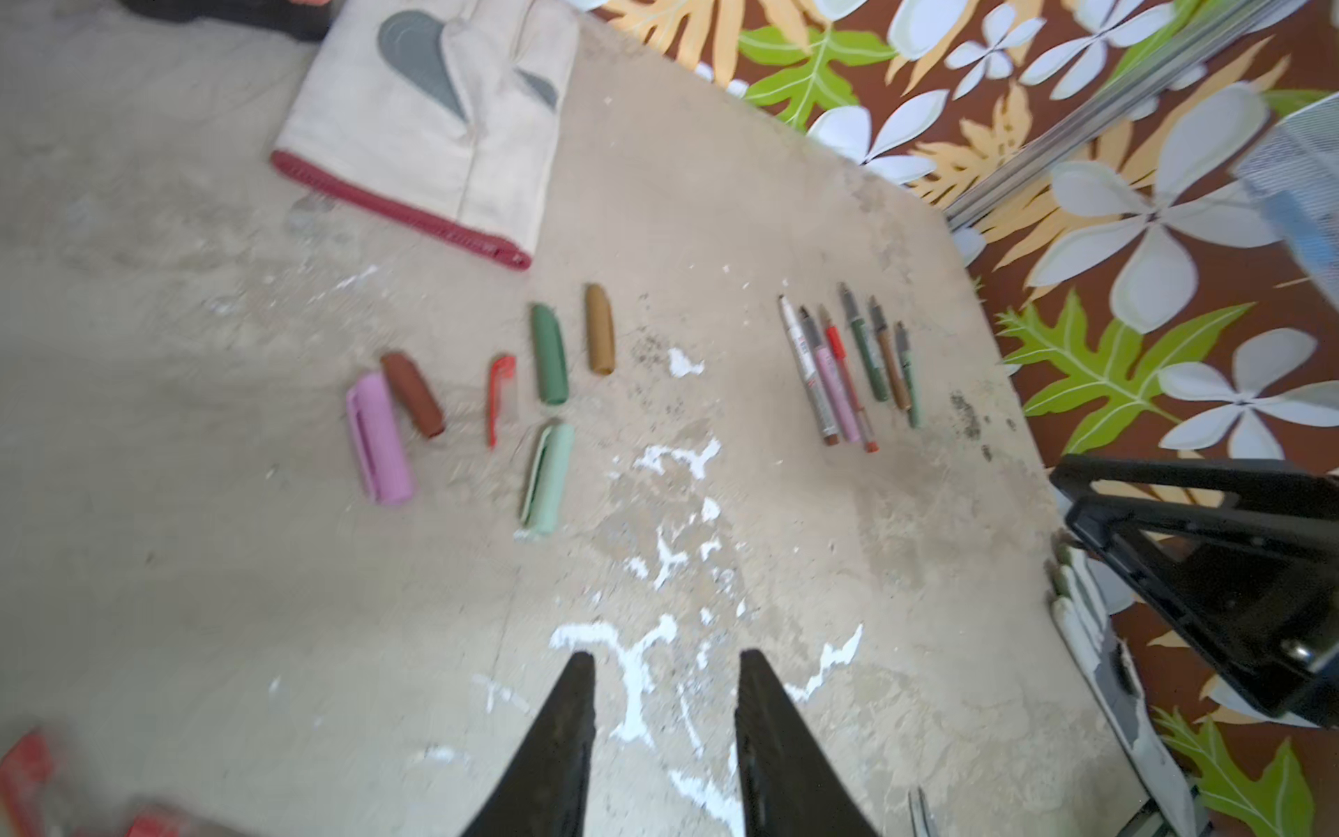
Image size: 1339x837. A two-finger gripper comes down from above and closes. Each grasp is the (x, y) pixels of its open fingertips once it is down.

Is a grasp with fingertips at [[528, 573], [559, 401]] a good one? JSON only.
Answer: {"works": false, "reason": "blocked"}

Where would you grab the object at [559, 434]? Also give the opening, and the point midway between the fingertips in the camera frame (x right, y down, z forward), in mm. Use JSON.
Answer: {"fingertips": [[508, 469], [578, 489]], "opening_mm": 38, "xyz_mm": [-65, 33, 249]}

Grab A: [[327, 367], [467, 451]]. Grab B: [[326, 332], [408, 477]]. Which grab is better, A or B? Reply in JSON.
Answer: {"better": "A", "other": "finger_hits_object"}

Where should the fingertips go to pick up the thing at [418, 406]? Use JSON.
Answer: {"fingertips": [[386, 524], [417, 350]]}

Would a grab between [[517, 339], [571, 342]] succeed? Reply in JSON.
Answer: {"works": true}

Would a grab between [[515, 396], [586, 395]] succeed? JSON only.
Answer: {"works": true}

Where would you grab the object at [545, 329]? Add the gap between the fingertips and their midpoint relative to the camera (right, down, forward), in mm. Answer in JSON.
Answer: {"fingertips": [[521, 361], [573, 361]], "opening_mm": 32, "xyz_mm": [-69, -29, 274]}

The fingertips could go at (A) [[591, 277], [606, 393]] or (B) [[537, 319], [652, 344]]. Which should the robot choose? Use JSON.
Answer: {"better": "A", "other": "blocked"}

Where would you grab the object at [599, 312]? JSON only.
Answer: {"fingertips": [[570, 327], [624, 338]]}

